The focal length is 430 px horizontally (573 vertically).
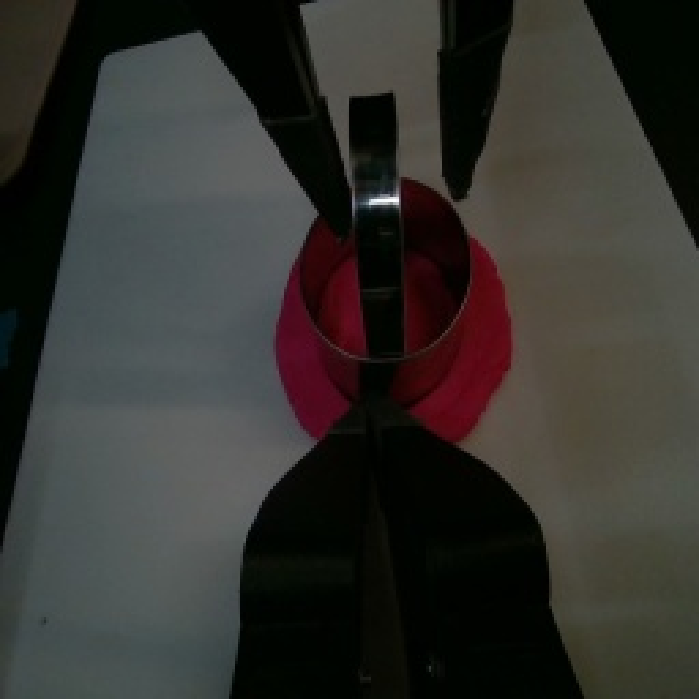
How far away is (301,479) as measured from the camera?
0.300 feet

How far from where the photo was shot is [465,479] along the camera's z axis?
0.09 m

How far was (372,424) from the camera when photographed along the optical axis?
0.12 m

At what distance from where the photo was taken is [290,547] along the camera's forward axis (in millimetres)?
72

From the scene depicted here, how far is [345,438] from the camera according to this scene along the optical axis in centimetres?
11.2

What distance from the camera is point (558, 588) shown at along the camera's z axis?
0.14 metres

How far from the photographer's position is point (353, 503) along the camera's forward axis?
8.3cm

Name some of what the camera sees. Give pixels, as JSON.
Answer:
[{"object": "cutter", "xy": [410, 315]}, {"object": "dough", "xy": [471, 386]}]

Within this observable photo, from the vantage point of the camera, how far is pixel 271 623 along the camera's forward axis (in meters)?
0.07

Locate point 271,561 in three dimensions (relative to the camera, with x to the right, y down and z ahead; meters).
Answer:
(-0.014, 0.026, 0.071)
